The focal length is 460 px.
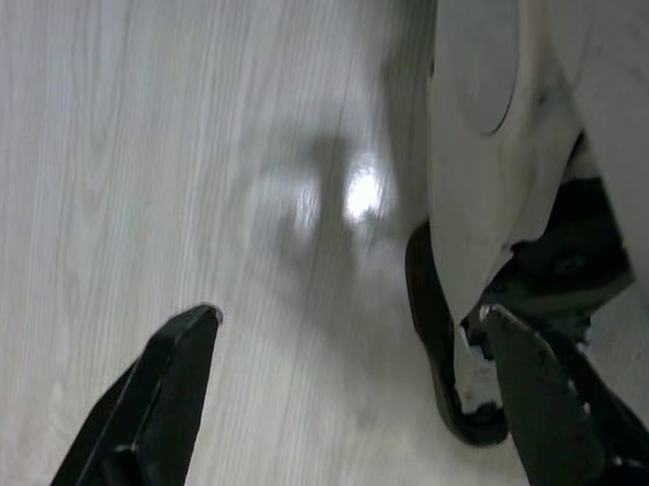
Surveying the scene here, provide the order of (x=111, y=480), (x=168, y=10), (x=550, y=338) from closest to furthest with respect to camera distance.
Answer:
1. (x=111, y=480)
2. (x=550, y=338)
3. (x=168, y=10)

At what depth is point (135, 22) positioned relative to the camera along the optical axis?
0.366m

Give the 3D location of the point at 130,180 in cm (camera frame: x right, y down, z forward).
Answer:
(-16.1, -5.2, 37.9)

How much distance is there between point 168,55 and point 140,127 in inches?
2.43

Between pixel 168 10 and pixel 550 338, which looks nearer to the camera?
pixel 550 338

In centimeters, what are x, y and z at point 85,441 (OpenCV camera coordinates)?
(-3.5, 2.9, 6.7)

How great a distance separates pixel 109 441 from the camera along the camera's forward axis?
66 mm

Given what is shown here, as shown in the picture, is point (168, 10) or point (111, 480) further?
point (168, 10)

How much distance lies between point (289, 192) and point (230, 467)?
9.78 inches

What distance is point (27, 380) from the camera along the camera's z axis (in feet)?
1.309

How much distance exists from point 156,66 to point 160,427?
359mm

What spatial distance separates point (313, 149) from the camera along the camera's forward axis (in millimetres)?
375

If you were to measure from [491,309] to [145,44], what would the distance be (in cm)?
36.2

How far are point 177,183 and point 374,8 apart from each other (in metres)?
0.211

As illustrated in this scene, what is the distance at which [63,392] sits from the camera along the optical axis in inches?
15.71

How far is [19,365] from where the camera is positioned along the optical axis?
398 millimetres

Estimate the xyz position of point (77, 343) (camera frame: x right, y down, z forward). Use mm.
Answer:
(-215, 88, 394)

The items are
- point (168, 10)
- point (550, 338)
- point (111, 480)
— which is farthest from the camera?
point (168, 10)

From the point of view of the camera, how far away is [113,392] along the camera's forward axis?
74 mm

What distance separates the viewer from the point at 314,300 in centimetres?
39.0

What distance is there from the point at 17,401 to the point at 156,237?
0.197m

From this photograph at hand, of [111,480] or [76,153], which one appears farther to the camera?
[76,153]

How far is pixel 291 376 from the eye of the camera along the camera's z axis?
39.4 cm
